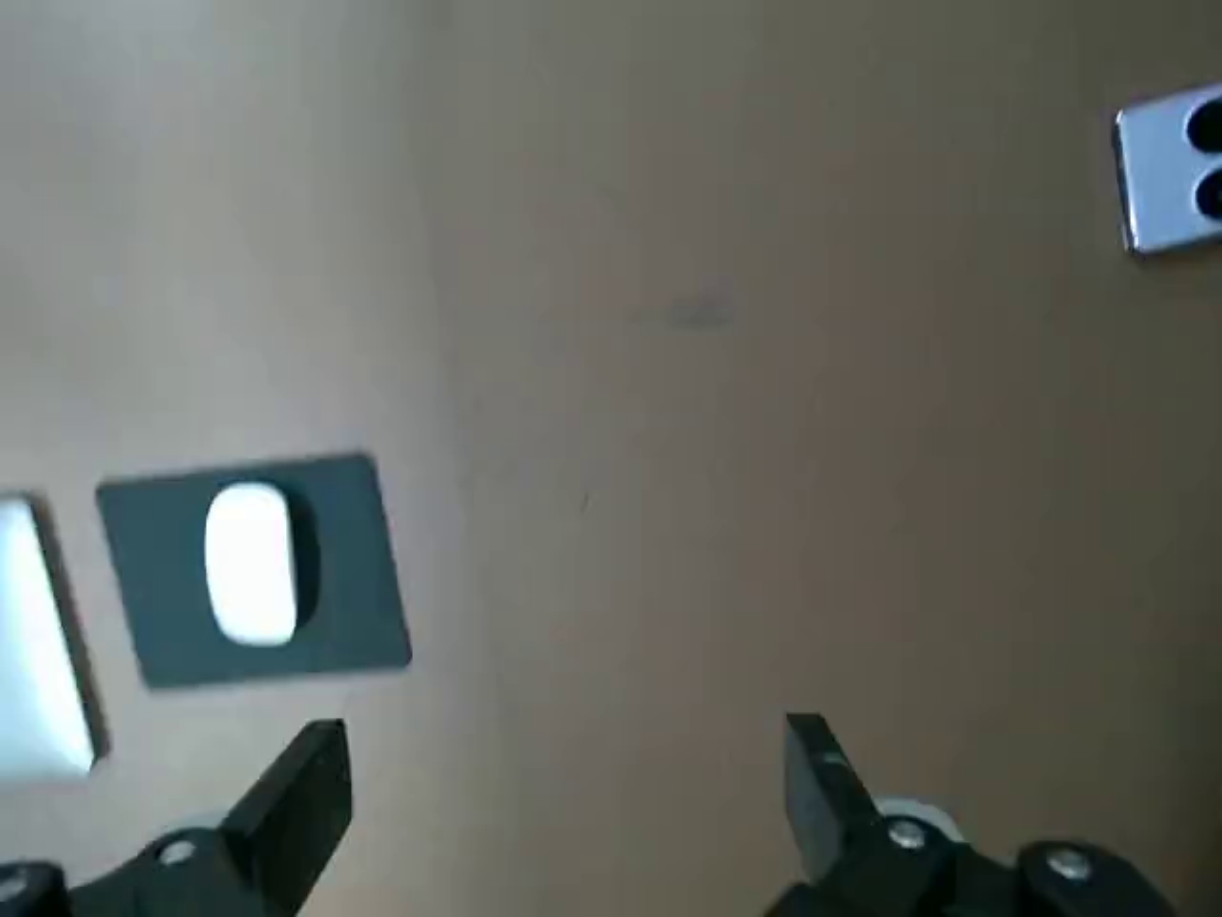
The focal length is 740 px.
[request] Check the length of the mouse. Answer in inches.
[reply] 4.6
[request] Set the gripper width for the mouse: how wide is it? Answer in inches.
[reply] 2.5
